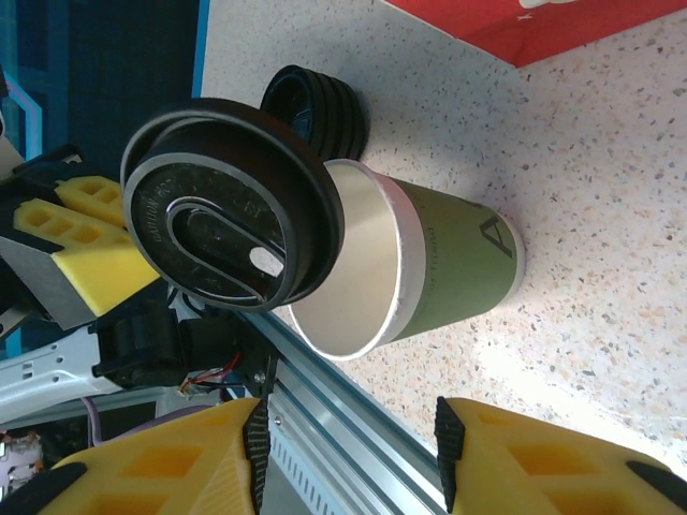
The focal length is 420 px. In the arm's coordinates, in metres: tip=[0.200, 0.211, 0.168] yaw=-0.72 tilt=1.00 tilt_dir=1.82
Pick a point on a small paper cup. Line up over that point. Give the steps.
Small paper cup: pixel (452, 262)
Spot straight below the gripper: (625, 343)
Offset right in the image ~ -0.037 m
Offset up in the image ~ 0.037 m
Image right, in the arm's axes = (cos(yaw), sin(yaw)) = (cos(-0.72), sin(-0.72)) = (0.752, -0.659)
Image up, in the arm's axes = (-sin(yaw), cos(yaw)) = (0.659, 0.752)
Move = offset right * image right + offset up * image up = -0.037 * (0.752, -0.659) + 0.037 * (0.659, 0.752) = (-0.003, 0.052) m
New position = tip + move = (0.200, 0.211) + (-0.003, 0.052) = (0.197, 0.263) m
Distance to move = sqrt((-0.003)**2 + 0.052**2) = 0.052 m
Lined up to begin with (within 0.02 m)? 0.052 >= 0.02, so no
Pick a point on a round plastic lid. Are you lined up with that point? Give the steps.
Round plastic lid: pixel (231, 204)
Spot straight below the gripper: (625, 343)
Offset right in the image ~ -0.063 m
Offset up in the image ~ 0.057 m
Image right, in the arm's axes = (cos(yaw), sin(yaw)) = (cos(-0.72), sin(-0.72)) = (0.752, -0.659)
Image up, in the arm's axes = (-sin(yaw), cos(yaw)) = (0.659, 0.752)
Move = offset right * image right + offset up * image up = -0.063 * (0.752, -0.659) + 0.057 * (0.659, 0.752) = (-0.010, 0.084) m
New position = tip + move = (0.200, 0.211) + (-0.010, 0.084) = (0.190, 0.295) m
Distance to move = sqrt((-0.010)**2 + 0.084**2) = 0.085 m
Lined up (within 0.02 m)? 0.085 >= 0.02, so no
